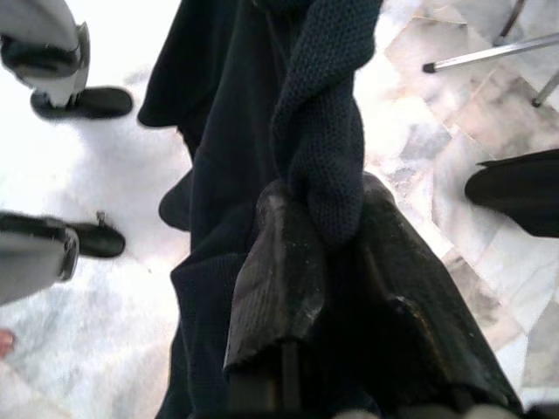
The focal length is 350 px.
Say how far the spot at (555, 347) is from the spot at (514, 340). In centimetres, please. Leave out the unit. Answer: 16.7
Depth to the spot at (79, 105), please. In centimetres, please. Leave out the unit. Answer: 68.5
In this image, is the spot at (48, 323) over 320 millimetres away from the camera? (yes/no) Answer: Yes
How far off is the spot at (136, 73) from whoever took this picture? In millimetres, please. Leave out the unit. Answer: 780
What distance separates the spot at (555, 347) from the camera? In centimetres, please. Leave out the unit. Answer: 107.1
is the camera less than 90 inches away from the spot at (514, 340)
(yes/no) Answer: Yes
